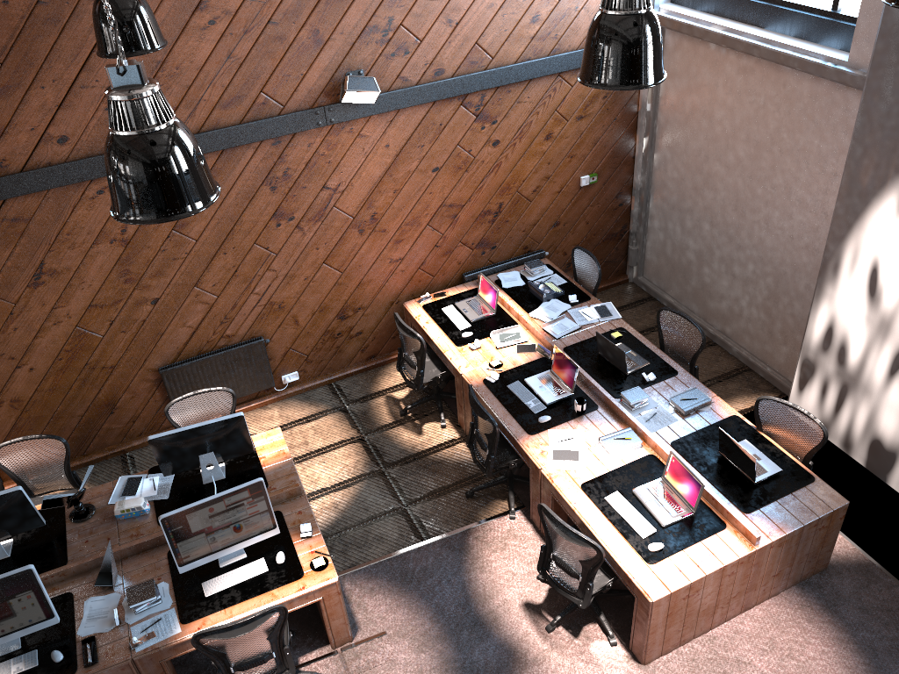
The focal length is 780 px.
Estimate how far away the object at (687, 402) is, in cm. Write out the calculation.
Opposite edges: (675, 411), (707, 395)
True size ≈ 29.9 cm
Size in pixels = √((707 − 675)² + (411 − 395)²) = 36 px
Distance from the camera = focal length × true size / size in pixels = 780 × 29.9 / 36 = 647.8 cm
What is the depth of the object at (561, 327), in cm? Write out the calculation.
Opposite edges: (544, 330), (570, 314)
True size ≈ 29.5 cm
Size in pixels = √((570 − 544)² + (330 − 314)²) = 31 px
Distance from the camera = focal length × true size / size in pixels = 780 × 29.5 / 31 = 742.3 cm
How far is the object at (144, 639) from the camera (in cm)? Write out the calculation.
Opposite edges: (131, 646), (153, 631)
True size ≈ 17.1 cm
Size in pixels = √((153 − 131)² + (646 − 631)²) = 27 px
Distance from the camera = focal length × true size / size in pixels = 780 × 17.1 / 27 = 494.0 cm
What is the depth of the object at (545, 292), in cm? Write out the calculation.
Opposite edges: (529, 291), (563, 292)
True size ≈ 35.2 cm
Size in pixels = √((563 − 529)² + (292 − 291)²) = 34 px
Distance from the camera = focal length × true size / size in pixels = 780 × 35.2 / 34 = 807.5 cm
